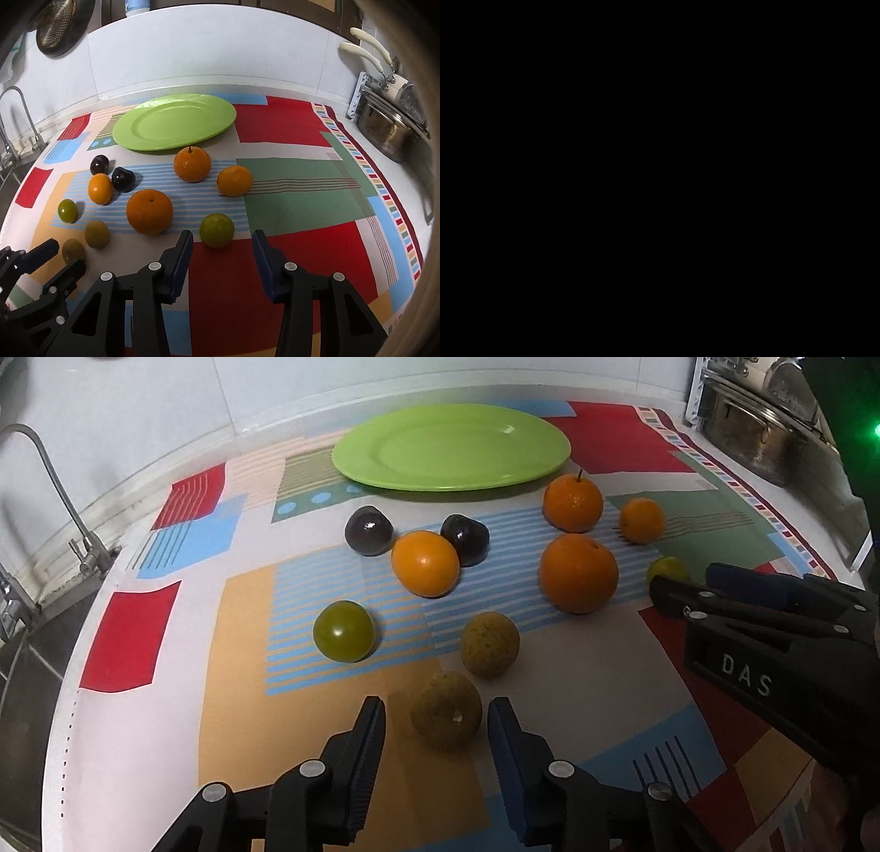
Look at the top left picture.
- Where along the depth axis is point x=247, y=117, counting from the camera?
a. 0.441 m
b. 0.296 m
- b
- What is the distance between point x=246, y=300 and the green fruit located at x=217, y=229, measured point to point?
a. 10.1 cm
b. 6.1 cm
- b
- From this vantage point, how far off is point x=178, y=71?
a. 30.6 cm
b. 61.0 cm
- a
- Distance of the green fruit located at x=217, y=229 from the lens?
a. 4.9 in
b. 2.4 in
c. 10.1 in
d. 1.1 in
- a
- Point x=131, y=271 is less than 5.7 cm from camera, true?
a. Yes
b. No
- b
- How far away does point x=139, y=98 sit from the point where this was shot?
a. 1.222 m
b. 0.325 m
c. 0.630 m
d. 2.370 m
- b
